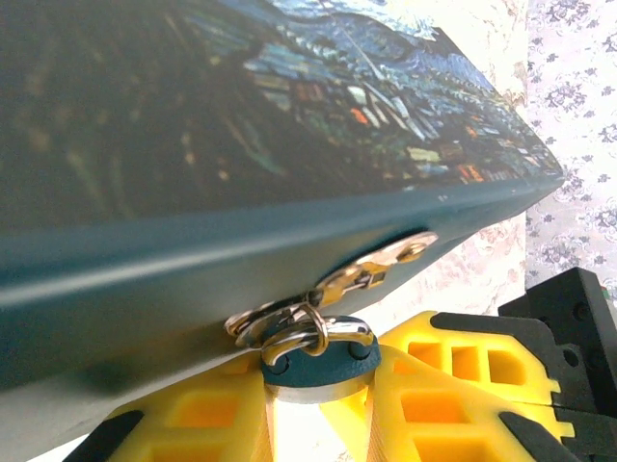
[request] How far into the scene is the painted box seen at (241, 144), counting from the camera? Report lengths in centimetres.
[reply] 5.1 centimetres.
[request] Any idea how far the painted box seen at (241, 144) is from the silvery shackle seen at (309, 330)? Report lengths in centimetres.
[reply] 3.8 centimetres.
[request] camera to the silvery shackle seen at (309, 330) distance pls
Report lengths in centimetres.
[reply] 7.2 centimetres.
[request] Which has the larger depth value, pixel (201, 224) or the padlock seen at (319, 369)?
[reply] The padlock seen at (319, 369).
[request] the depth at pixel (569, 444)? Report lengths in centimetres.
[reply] 10.0 centimetres.
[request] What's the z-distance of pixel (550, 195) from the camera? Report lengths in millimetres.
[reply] 564 millimetres.
